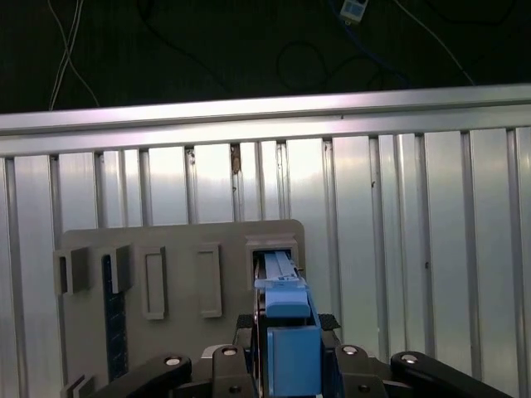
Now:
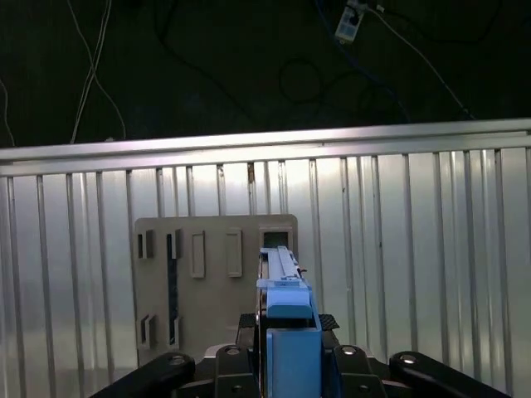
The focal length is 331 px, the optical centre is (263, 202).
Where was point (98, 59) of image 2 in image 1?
[73, 42]
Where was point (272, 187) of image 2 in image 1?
[267, 181]
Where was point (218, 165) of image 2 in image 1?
[187, 147]
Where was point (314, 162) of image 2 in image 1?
[329, 144]
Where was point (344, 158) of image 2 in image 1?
[375, 137]
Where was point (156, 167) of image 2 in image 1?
[94, 151]
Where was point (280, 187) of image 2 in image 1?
[280, 181]
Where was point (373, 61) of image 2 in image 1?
[382, 44]
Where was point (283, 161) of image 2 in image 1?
[283, 141]
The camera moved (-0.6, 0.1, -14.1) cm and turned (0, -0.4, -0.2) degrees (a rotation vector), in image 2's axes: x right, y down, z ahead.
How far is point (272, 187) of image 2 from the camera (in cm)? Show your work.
Match in image 1: (267, 181)
Lens distortion: small
Corrected for the turn = (267, 181) rotated by (0, 0.4, 0.2) degrees = (269, 181)
Disparity in y = 181 - 187 = -6 px, too small to triangulate
Depth ~ 42.7 cm
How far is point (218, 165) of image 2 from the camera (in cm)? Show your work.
Match in image 1: (187, 147)
Lens distortion: small
Corrected for the turn = (187, 147) rotated by (0, 0.4, 0.2) degrees = (190, 147)
Disparity in x = 190 - 218 = -28 px
Pixels from centre = 190 - 263 = -73 px
Depth = (focal length * move right - pixels from centre * move ahead) / disparity = (331 * (-0.6) - (-73) * (-14.1)) / (-28) = (-198.6 - 1029.3) / (-28) = -1227.9 / (-28) = 43.9 cm
